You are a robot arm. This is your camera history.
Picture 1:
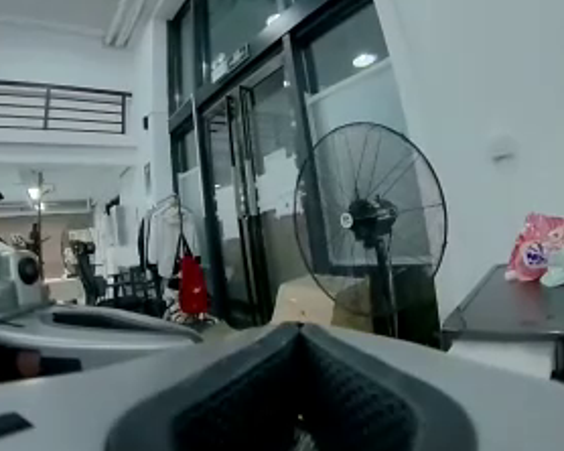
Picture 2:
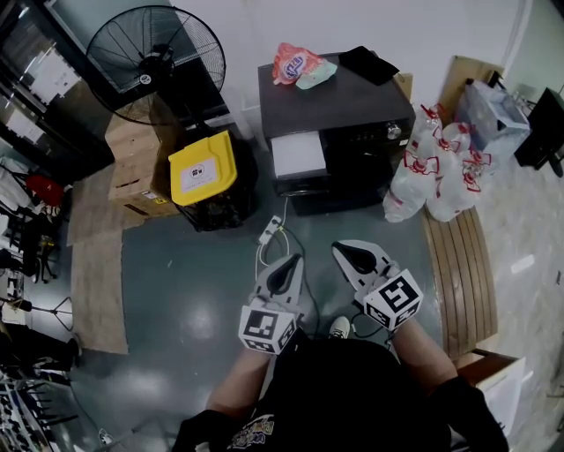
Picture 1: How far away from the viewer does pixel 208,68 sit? 344cm.
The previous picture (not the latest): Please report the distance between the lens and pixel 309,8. 198cm.
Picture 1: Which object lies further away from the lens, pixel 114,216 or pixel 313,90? Pixel 114,216.
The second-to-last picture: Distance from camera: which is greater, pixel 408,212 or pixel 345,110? Pixel 345,110.
